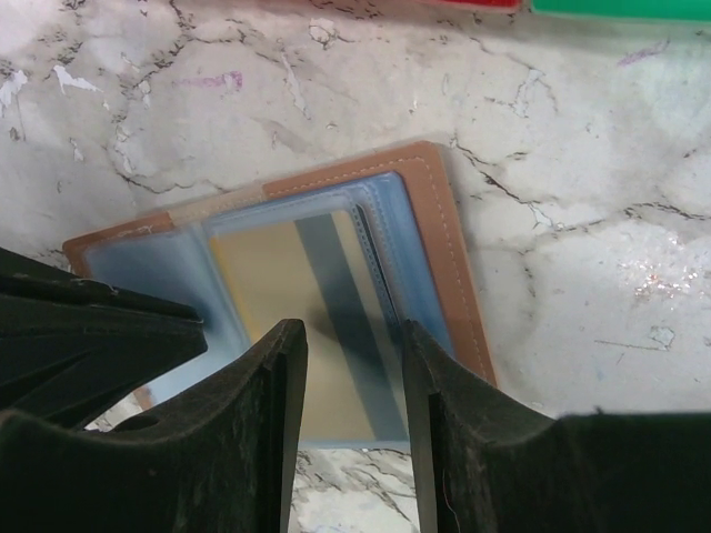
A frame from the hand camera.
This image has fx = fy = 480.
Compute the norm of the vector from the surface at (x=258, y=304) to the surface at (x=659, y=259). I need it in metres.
0.127 m.
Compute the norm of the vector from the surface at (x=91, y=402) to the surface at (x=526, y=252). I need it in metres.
0.150 m.
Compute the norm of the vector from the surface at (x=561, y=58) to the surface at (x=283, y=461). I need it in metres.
0.118 m.
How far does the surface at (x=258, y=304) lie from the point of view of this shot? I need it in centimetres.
17.4 cm.
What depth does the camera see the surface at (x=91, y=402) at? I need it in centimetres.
16.4 cm.
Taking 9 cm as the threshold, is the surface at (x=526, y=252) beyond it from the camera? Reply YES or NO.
YES.
